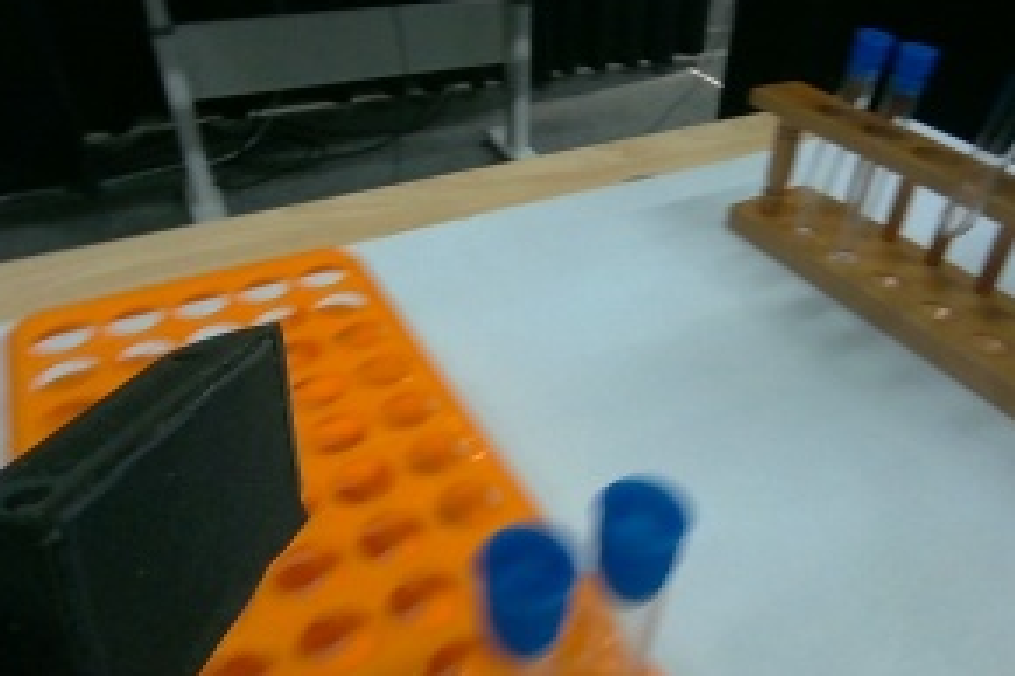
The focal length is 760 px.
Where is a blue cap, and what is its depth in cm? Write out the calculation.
Position in the image: (642, 520)
Edges: (642, 478), (642, 600)
Span in the image = 600 - 478 = 122 px
Actual span: about 2.1 cm
Distance from the camera = focal length * actual span / span in the image = 760 * 2.1 / 122 = 13.1 cm
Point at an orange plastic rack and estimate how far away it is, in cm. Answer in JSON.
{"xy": [355, 660], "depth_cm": 17.6}
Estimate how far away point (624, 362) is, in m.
0.348
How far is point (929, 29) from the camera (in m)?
1.164
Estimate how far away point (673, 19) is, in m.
2.598
